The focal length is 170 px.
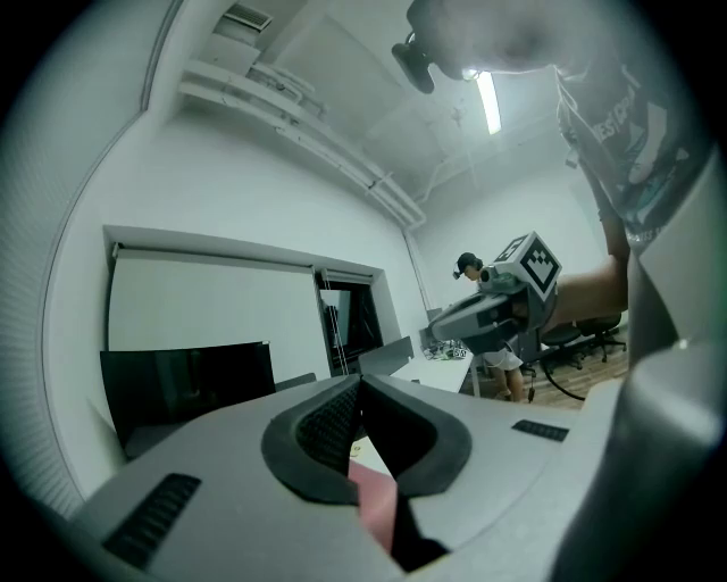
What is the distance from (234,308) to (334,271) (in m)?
0.940

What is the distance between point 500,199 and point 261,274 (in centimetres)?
333.1

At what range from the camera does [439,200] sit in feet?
9.138

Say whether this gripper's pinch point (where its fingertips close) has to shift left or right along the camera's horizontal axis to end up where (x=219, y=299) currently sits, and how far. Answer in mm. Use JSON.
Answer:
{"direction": "left", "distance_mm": 807}

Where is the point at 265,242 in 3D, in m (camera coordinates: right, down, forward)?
(-0.602, -0.294, 0.974)

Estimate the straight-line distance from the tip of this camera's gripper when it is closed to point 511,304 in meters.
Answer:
0.171

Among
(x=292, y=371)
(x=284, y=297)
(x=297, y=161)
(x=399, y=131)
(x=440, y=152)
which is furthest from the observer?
(x=440, y=152)

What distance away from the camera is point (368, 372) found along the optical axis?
114.8 centimetres

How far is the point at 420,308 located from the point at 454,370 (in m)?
1.451

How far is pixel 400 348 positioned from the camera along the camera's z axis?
1.522m

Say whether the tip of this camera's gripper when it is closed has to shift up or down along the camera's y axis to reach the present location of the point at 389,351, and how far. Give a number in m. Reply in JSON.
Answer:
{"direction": "down", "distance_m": 0.473}

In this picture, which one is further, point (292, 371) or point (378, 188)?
point (378, 188)

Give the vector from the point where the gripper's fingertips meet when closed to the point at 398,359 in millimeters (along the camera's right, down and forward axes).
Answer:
(319, 574, 1338)

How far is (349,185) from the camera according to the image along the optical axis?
83.39 inches

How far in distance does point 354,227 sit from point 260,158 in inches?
44.99

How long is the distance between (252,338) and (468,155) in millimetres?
3254

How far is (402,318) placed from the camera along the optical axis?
189.7cm

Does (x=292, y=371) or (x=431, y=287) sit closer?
(x=292, y=371)

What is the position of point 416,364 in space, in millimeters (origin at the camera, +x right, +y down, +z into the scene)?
(498, 680, 1445)

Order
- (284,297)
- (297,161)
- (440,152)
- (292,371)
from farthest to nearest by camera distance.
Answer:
(440,152) → (297,161) → (284,297) → (292,371)

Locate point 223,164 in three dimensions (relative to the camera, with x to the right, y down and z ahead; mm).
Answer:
(-985, -896, 857)

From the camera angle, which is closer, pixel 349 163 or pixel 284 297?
pixel 284 297

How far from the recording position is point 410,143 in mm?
2036

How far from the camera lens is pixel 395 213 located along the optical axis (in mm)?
2616

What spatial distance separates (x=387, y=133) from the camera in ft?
6.015

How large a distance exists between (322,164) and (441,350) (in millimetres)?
2464

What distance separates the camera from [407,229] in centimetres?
298.4
